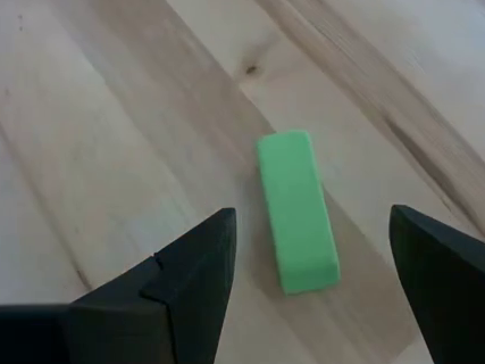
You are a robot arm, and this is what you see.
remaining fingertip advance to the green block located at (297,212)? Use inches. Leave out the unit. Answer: 1.1
